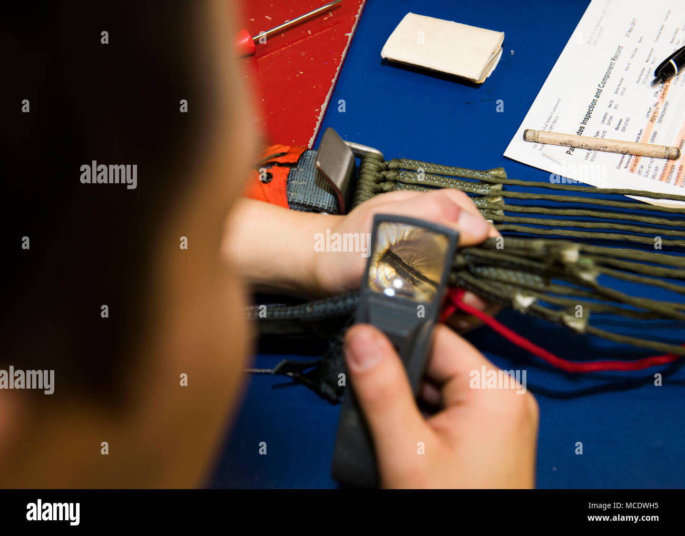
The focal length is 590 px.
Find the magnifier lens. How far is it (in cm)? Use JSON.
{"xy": [407, 261], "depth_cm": 31.0}
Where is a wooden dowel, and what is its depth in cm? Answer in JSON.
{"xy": [602, 144], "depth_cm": 38.0}
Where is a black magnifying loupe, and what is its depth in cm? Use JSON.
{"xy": [399, 317], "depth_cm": 25.5}
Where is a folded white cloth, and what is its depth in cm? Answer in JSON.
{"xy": [445, 47], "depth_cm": 42.5}
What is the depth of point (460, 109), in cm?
41.6
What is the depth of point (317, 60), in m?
0.449
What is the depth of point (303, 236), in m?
0.342
